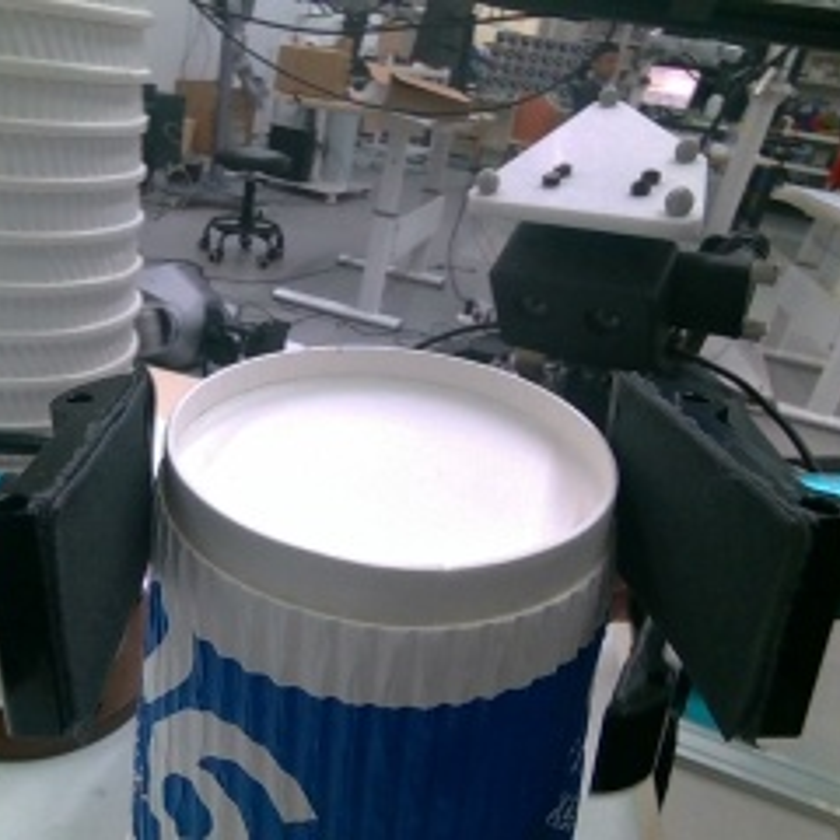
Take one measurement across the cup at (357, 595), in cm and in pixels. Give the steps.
Actual span ≈ 5.4 cm
Edges: (151, 588), (606, 605)
Apparent span = √((606 − 151)² + (605 − 588)²) = 455 px
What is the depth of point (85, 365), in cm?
23.5
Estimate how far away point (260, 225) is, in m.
3.390
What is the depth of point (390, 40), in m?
2.709
